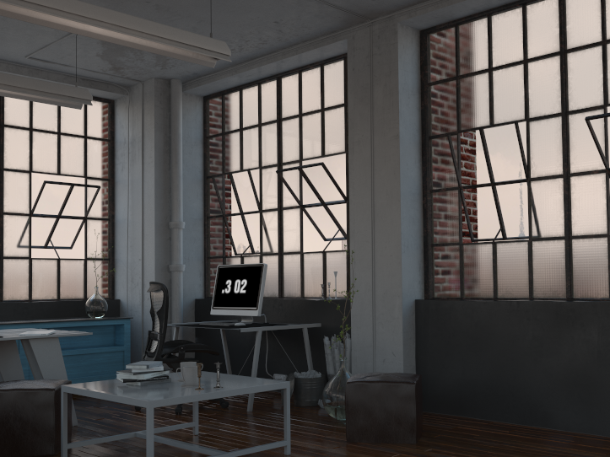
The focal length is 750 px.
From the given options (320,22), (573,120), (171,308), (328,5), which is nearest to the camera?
(573,120)

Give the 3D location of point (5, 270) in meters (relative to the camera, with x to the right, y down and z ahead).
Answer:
(-3.04, 0.43, 7.72)

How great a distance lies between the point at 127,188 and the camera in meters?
8.40

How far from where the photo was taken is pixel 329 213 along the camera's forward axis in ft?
23.5

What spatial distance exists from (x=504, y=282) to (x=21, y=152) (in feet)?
16.9

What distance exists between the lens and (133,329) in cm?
819

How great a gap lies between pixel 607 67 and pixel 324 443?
3229 mm

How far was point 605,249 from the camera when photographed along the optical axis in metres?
5.11

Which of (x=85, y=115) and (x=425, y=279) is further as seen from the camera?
(x=85, y=115)

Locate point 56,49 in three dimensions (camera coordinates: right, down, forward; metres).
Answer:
(-2.31, -1.67, 7.13)

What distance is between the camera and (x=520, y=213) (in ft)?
18.7

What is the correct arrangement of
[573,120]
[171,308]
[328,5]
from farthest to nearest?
[171,308] → [328,5] → [573,120]

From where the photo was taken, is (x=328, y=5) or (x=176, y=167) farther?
(x=176, y=167)

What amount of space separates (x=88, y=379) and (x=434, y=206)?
12.6 ft

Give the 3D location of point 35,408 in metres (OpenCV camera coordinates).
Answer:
(-1.65, 1.11, 4.63)

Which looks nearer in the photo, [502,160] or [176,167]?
[502,160]

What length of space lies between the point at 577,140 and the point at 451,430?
2251 mm

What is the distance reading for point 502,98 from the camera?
576 centimetres

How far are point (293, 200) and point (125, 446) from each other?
127 inches

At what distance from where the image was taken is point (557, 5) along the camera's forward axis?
17.9 ft

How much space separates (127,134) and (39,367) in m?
3.57

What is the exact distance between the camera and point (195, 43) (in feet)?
16.2

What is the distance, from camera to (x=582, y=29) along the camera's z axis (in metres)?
5.31
